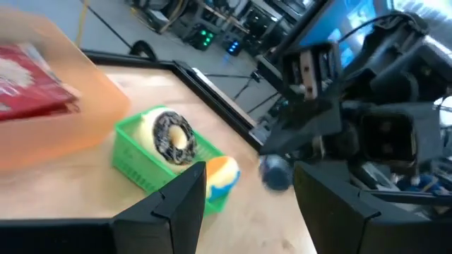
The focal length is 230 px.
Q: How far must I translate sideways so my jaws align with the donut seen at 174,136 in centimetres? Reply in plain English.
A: Should be 7.6 cm left.
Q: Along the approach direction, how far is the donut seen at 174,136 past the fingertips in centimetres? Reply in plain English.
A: The donut seen at 174,136 is 16.2 cm ahead.
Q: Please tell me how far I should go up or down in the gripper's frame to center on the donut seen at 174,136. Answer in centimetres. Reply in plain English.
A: Move 4.8 cm down.
